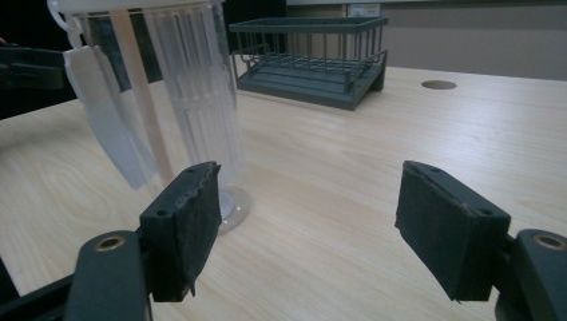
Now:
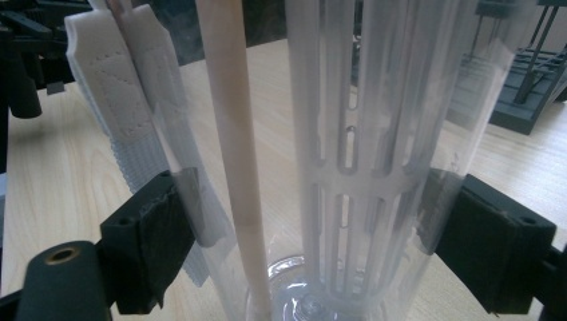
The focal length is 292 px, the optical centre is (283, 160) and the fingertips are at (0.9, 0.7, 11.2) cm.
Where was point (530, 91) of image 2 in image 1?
[352, 85]
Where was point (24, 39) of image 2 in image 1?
out of view
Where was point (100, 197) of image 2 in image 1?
[57, 185]
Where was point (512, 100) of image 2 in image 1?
[343, 91]
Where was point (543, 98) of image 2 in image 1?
[357, 87]
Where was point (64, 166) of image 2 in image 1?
[17, 169]
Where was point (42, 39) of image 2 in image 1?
[2, 73]
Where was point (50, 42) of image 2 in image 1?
[6, 74]
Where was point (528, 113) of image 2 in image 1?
[350, 97]
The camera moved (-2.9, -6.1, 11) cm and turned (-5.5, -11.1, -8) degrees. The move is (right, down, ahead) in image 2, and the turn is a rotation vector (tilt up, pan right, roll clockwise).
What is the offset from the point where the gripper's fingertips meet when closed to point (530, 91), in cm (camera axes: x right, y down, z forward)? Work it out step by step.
Same point in image 1: (352, 85)
Lens distortion: small
Corrected for the turn = (352, 85) rotated by (5.5, 11.1, 8) degrees = (432, 63)
Parallax in x = 432 − 530 = -98 px
Pixels from centre = 432 − 283 = 149 px
Depth = (focal length × move right − pixels from centre × move ahead) ÷ parallax = (292 × (-2.9) − 149 × 11) ÷ (-98) = (-846.8 − 1639) ÷ (-98) = -2485.8 ÷ (-98) = 25.4 cm
Right of the camera ≈ 21.8 cm
Down from the camera ≈ -6.0 cm
From the fingertips = (right, down, depth) − fingertips = (21.8, -6.0, 25.4) − (0.9, 0.7, 11.2) = (20.9, -6.7, 14.2) cm
Between the fingers? no
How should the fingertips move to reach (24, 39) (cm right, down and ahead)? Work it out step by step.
Same point in image 1: out of view, so can't triangulate
Depth ≈ 20.7 cm
Right of the camera ≈ -18.5 cm
Down from the camera ≈ -8.7 cm
From the fingertips = (right, down, depth) − fingertips = (-18.5, -8.7, 20.7) − (0.9, 0.7, 11.2) = (-19.4, -9.4, 9.5) cm
Between the fingers? no
